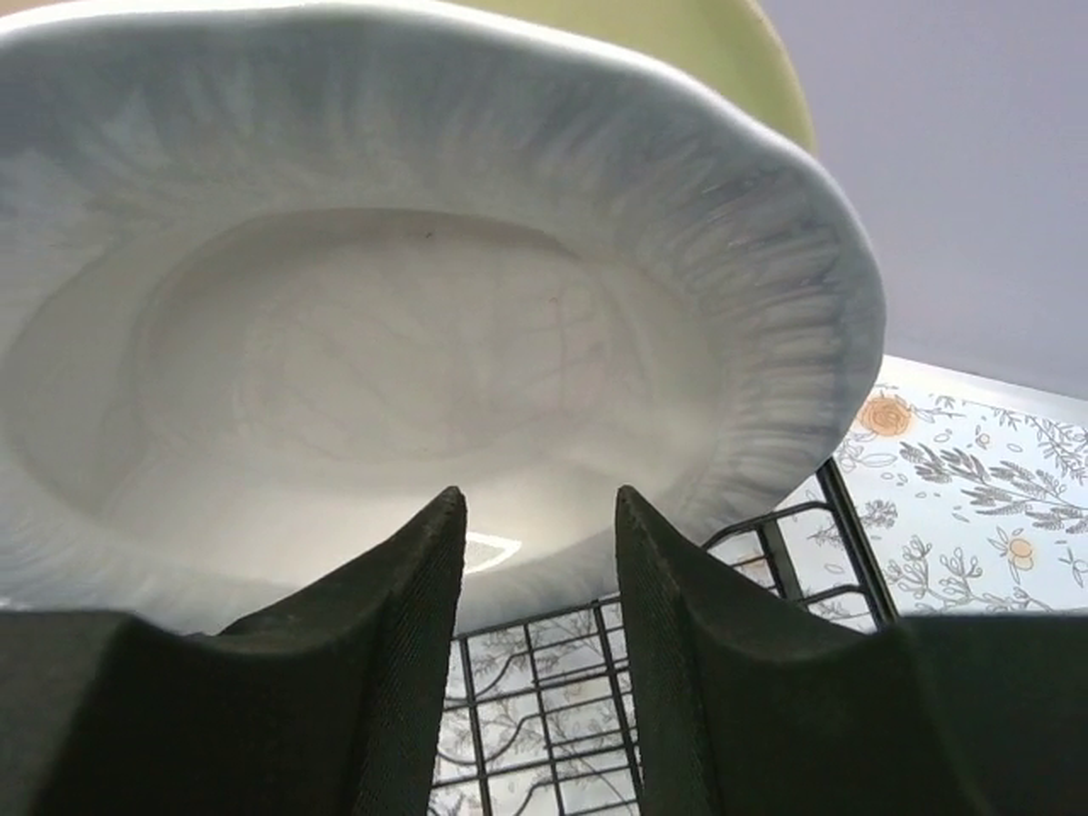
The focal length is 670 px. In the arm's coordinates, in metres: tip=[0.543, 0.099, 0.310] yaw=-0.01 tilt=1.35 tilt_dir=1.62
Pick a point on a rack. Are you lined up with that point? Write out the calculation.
Rack: at (538, 740)
Spot straight below the gripper: (585, 566)
Error right in the picture: about -0.071 m
Error up in the picture: about -0.045 m
Picture right, in the arm's axes = (cos(yaw), sin(yaw)) = (cos(-0.01), sin(-0.01)) = (1.000, -0.010)
Picture up, in the arm's axes = (-sin(yaw), cos(yaw)) = (0.010, 1.000)
Move = error right * picture right + error up * picture up = -0.071 * (1.000, -0.010) + (-0.045) * (0.010, 1.000) = (-0.071, -0.044) m
Goal = tip + move = (0.543, 0.099) + (-0.071, -0.044) = (0.472, 0.055) m
Length of the move = sqrt((-0.071)^2 + (-0.044)^2) = 0.084 m
Lined up (within 0.02 m)? 0.084 >= 0.02, so no
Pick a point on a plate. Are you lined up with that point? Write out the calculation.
Plate: at (345, 259)
Spot straight below the gripper: (585, 566)
Error right in the picture: about -0.025 m
Error up in the picture: about 0.032 m
Picture right, in the arm's axes = (cos(yaw), sin(yaw)) = (cos(-0.01), sin(-0.01)) = (1.000, -0.010)
Picture up, in the arm's axes = (-sin(yaw), cos(yaw)) = (0.010, 1.000)
Move = error right * picture right + error up * picture up = -0.025 * (1.000, -0.010) + 0.032 * (0.010, 1.000) = (-0.025, 0.032) m
Goal = tip + move = (0.543, 0.099) + (-0.025, 0.032) = (0.518, 0.131) m
Length of the move = sqrt((-0.025)^2 + 0.032^2) = 0.041 m
Lined up (within 0.02 m)? 0.041 >= 0.02, so no
